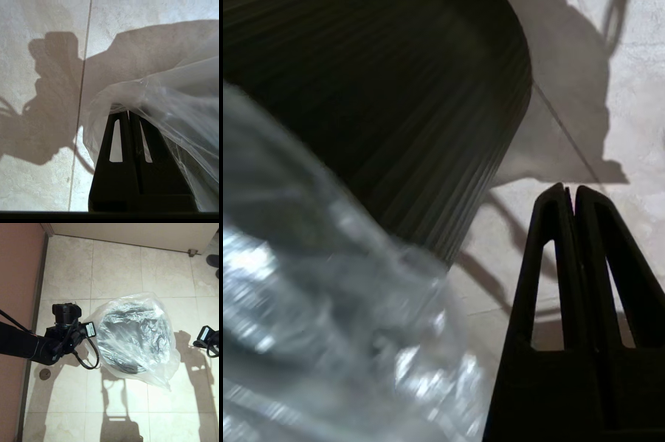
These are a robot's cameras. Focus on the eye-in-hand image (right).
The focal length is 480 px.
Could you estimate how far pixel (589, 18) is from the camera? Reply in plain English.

Seen from the camera, pixel (589, 18) lies at a depth of 0.332 m.

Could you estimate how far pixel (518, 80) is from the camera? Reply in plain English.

Seen from the camera, pixel (518, 80) lies at a depth of 0.359 m.

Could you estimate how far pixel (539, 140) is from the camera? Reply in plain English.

Seen from the camera, pixel (539, 140) lies at a depth of 0.421 m.

